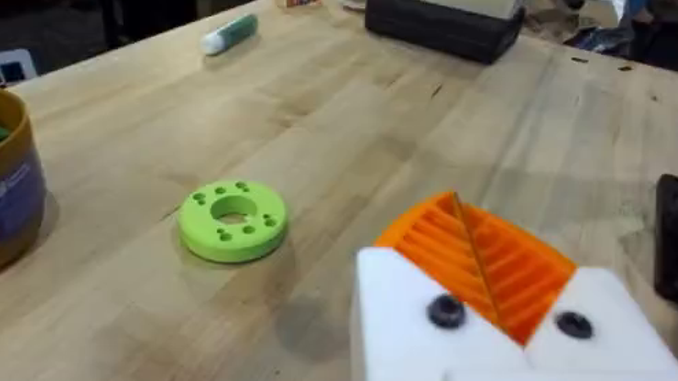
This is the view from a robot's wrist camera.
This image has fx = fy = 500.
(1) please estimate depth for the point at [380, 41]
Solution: 82.7 cm
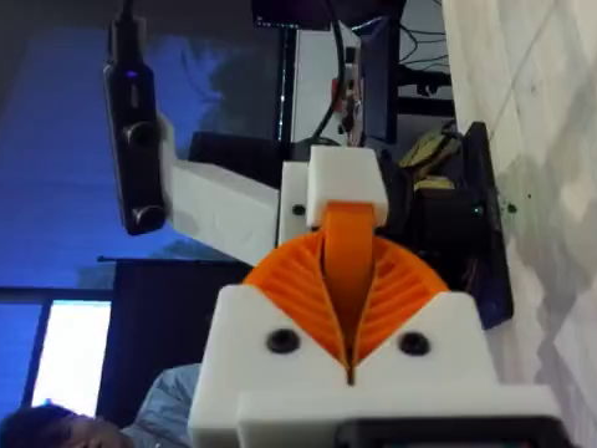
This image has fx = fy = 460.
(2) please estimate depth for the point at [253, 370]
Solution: 13.0 cm
